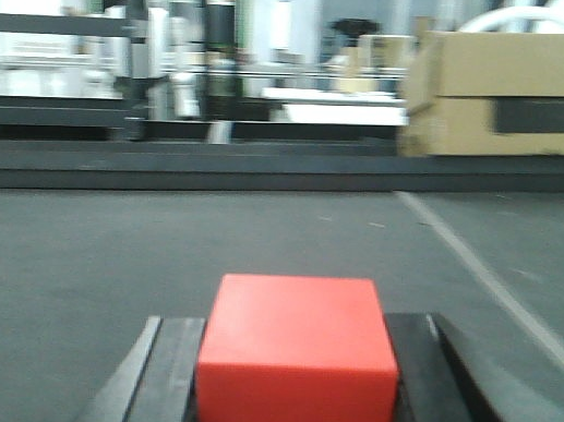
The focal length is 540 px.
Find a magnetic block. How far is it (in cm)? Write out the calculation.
Location: (296, 369)
Endpoints: (196, 379), (396, 379)
Size in pixels = 396 - 196 = 200 px
Real size ≈ 3.4 cm
Depth = focal length · real size / size in pixels = 540 · 3.4 / 200 = 9.2 cm
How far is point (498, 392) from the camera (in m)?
0.09
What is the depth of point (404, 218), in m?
1.00
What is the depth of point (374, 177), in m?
1.17
